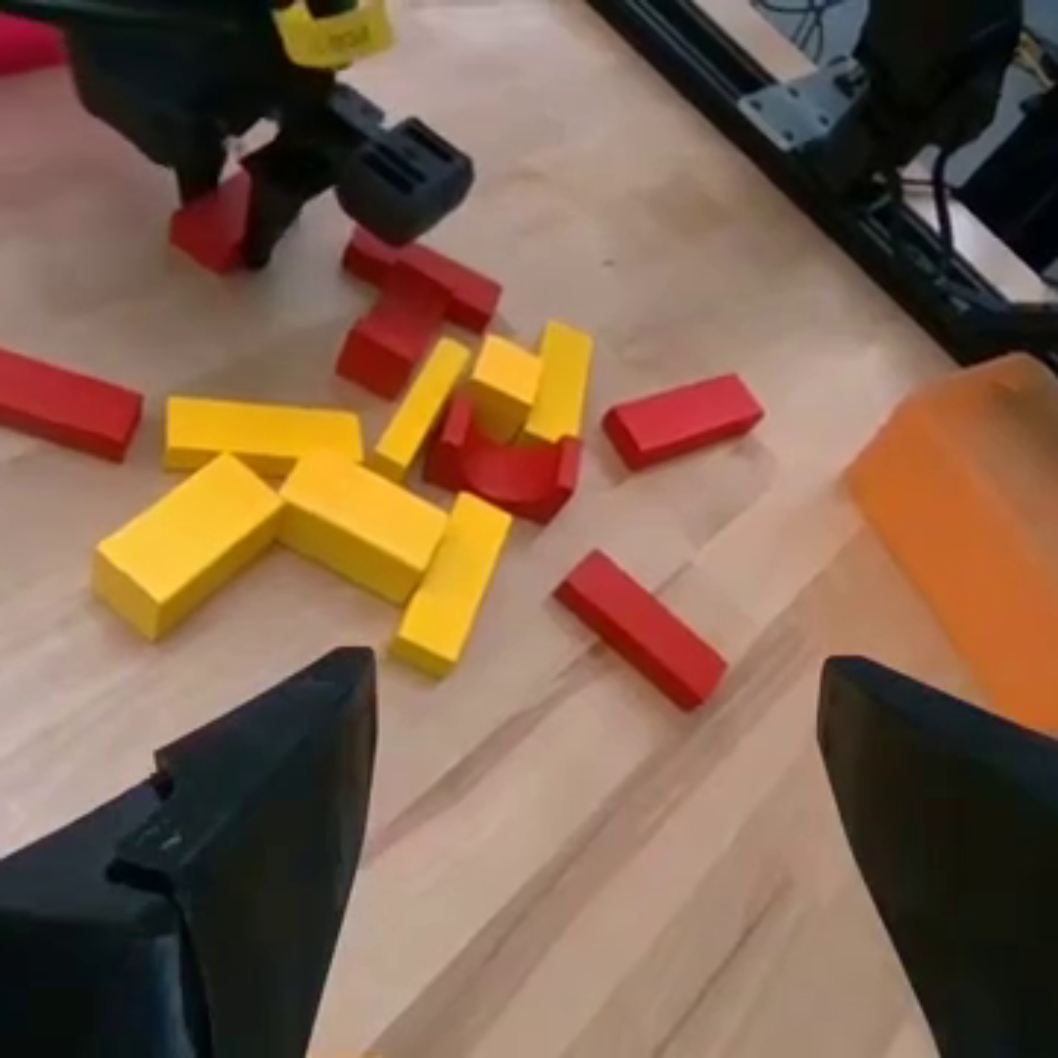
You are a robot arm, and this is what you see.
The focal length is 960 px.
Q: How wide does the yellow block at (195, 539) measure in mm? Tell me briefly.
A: Roughly 35 mm.
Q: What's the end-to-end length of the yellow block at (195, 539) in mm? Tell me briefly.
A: Somewhere around 67 mm.
